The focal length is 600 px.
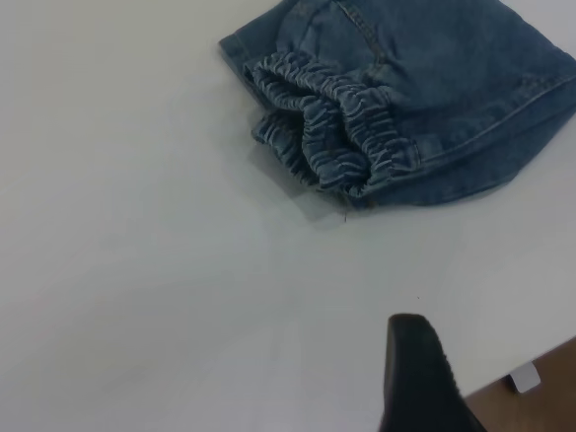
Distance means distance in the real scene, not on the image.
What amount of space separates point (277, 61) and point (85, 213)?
0.631ft

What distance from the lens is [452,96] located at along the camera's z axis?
1.625ft

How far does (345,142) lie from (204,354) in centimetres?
19.0

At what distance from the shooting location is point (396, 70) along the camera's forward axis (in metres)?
0.496

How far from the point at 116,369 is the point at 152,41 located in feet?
0.980

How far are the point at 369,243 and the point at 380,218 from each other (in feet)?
0.083

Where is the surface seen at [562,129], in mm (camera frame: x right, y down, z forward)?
(249, -78, 554)

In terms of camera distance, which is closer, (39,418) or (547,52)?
(39,418)

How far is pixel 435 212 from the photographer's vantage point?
1.632 feet

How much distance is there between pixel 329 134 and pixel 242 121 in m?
0.095

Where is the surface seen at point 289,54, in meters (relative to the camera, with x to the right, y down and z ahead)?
(0.001, -0.134, 0.505)

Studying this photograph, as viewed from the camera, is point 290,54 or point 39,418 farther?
point 290,54

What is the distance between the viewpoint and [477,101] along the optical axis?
1.620 ft

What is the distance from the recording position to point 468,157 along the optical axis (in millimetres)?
498

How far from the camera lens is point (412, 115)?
0.477 metres

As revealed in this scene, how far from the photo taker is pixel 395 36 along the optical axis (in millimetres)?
529

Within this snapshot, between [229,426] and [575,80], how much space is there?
0.388 metres

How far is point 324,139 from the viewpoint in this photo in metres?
0.461

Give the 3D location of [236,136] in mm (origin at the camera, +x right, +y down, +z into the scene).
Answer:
(-44, -67, 512)

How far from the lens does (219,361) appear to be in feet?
1.373
